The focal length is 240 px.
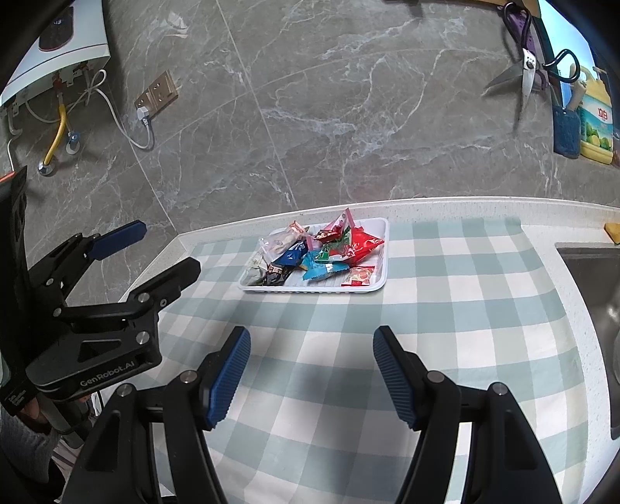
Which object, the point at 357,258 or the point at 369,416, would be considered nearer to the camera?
the point at 369,416

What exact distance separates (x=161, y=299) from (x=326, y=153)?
1.278 feet

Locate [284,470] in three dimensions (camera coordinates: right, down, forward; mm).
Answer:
(-29, 223, 194)

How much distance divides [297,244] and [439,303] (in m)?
0.261

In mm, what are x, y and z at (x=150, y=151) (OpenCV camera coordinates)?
(-457, -339, 506)

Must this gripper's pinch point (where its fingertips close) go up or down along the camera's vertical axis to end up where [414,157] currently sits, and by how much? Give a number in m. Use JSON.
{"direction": "up", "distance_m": 0.243}

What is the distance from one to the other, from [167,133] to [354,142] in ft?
1.548

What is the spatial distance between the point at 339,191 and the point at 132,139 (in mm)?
636

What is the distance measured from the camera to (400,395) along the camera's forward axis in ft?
0.237

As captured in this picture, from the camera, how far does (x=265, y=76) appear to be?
331 millimetres

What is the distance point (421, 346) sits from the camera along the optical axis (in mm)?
266

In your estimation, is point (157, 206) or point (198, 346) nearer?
point (198, 346)

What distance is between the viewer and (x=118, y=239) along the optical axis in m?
0.191

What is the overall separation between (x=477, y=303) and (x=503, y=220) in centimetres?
23.4

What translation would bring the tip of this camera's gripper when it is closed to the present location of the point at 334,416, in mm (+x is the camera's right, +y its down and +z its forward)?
(27, 131, 104)

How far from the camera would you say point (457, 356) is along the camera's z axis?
23.5cm

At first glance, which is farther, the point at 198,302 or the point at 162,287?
the point at 198,302

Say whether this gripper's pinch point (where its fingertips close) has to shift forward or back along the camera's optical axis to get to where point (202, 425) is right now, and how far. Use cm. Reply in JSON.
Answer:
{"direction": "back", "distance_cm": 7.2}

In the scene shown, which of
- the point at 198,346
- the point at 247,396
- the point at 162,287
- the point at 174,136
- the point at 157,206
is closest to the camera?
the point at 162,287

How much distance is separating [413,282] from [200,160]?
0.541 m

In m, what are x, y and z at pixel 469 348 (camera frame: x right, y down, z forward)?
(0.197, 0.098, 0.237)

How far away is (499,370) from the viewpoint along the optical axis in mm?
197

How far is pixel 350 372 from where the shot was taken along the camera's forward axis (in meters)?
0.272

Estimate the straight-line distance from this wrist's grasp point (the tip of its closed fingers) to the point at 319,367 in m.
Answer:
0.185

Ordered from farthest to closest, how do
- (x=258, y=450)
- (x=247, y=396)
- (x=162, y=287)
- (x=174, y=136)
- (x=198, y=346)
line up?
(x=174, y=136) > (x=198, y=346) > (x=247, y=396) > (x=258, y=450) > (x=162, y=287)

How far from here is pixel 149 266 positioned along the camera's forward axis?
0.604 metres

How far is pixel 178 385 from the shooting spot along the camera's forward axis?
0.064 metres
